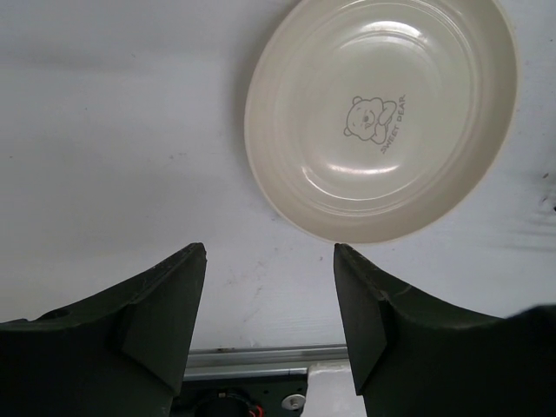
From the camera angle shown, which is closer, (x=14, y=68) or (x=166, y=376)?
(x=166, y=376)

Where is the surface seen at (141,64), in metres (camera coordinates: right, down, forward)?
(-0.089, -0.094, 0.214)

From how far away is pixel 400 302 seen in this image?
8.0 centimetres

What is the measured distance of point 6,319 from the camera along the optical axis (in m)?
0.301

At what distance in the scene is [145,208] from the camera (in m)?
0.267

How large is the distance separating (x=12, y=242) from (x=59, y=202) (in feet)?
0.188

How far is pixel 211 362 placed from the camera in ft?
1.207

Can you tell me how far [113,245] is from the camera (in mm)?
279

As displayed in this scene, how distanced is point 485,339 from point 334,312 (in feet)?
1.062

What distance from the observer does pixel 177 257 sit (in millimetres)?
122

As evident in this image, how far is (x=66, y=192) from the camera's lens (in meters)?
0.250

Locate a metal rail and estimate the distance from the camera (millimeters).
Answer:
(252, 358), 372 millimeters

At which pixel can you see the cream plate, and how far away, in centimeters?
[382,113], 25.4 centimeters

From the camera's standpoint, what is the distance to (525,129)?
0.281 m

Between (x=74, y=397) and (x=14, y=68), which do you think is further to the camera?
(x=14, y=68)

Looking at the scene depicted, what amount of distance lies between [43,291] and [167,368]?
26.0 cm

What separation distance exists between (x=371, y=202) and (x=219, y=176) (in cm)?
12.8

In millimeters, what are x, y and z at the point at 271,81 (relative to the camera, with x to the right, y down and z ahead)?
(-6, -89, 228)

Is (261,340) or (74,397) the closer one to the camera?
(74,397)
